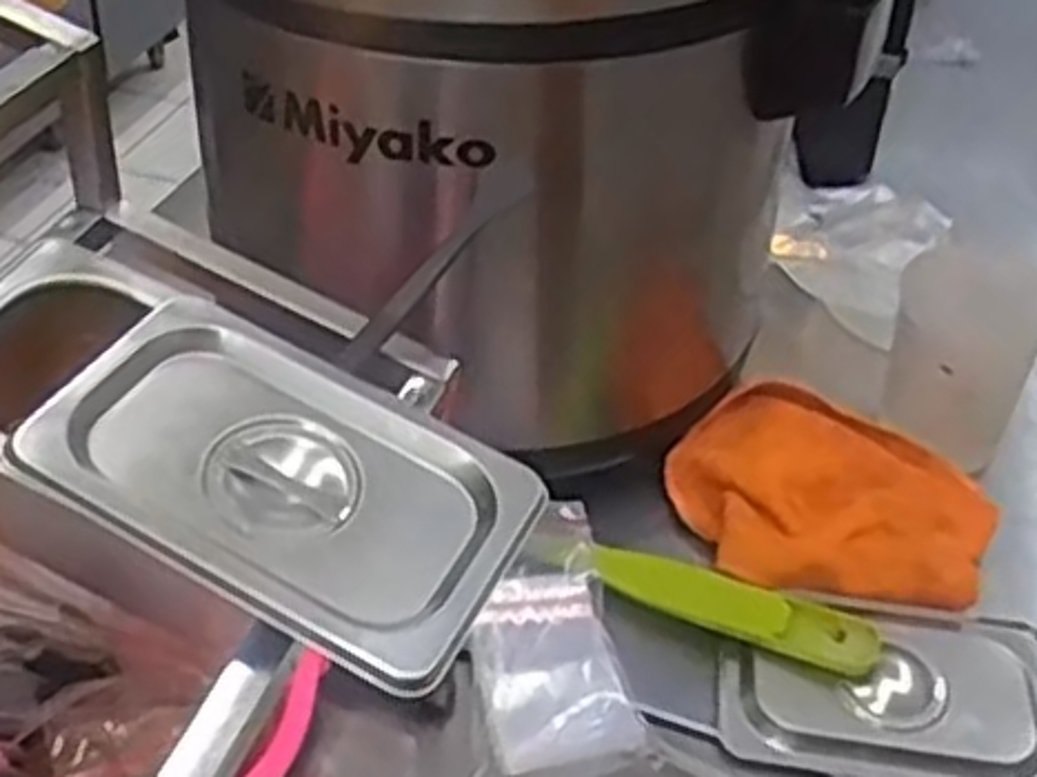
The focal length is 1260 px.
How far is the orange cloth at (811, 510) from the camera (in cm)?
74.2
